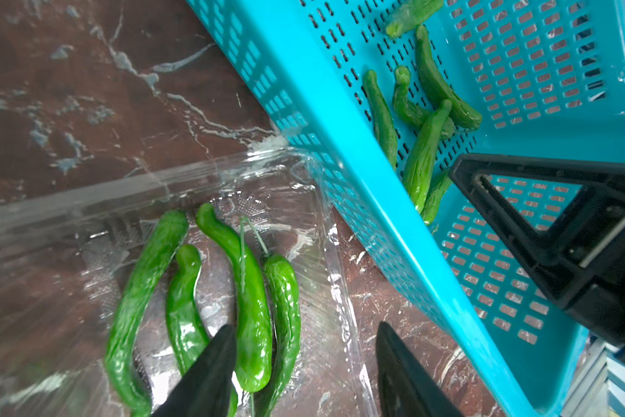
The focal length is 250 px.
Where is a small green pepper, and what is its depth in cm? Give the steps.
Location: (467, 118)
Edges: (416, 46), (469, 129)
Apparent span = √((469 - 416)² + (129 - 46)²) = 98 px
Actual span ≈ 8.7 cm
Depth = focal length × actual span / apparent span = 250 × 8.7 / 98 = 22.2 cm
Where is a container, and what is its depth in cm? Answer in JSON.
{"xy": [39, 260], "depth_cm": 11.9}
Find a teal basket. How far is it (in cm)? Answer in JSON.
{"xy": [530, 28], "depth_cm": 21.7}
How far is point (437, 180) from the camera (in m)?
0.237
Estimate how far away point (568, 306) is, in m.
0.117
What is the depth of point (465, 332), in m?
0.097
